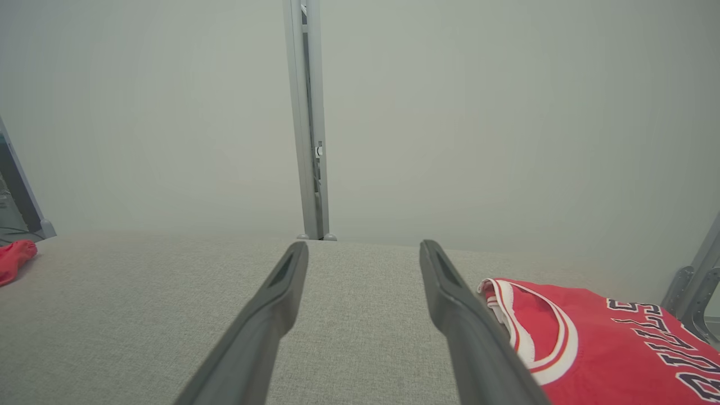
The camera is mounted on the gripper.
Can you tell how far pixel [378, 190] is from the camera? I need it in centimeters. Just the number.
71.3
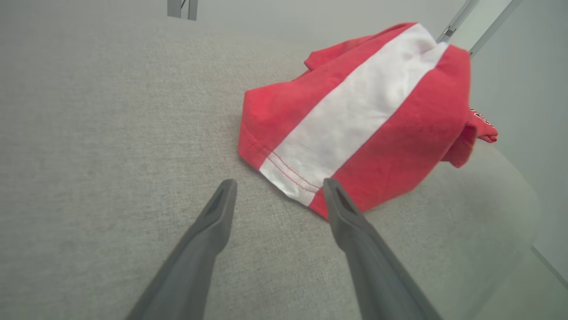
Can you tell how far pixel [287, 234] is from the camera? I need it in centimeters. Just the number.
13.7
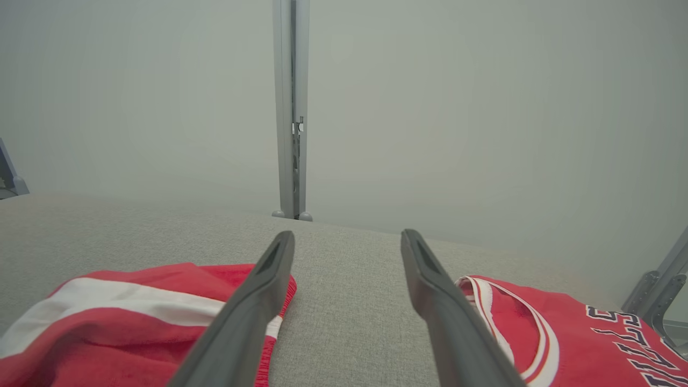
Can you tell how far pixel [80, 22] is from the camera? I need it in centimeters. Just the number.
60.1
